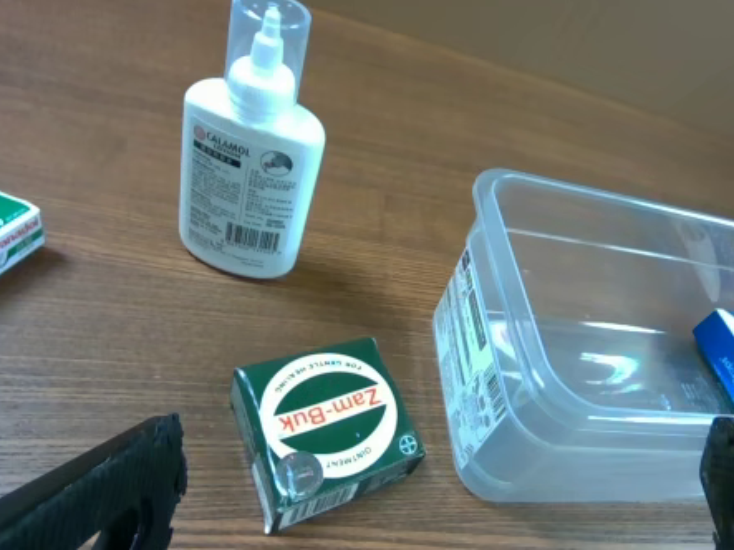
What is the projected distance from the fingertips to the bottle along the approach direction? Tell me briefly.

6.0 inches forward.

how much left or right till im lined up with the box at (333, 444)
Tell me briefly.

Approximately 1.7 inches to the left.

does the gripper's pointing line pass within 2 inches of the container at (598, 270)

no

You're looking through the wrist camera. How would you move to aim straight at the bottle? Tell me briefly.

Roughly 3.2 inches to the left and 0.7 inches up.

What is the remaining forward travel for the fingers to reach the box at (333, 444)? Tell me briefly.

3.3 inches.

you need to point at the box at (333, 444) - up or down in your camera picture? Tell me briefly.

Direction: down.

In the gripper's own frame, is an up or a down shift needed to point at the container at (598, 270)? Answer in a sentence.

To aim directly at the container at (598, 270), the end effector must shift, in its own frame, down.

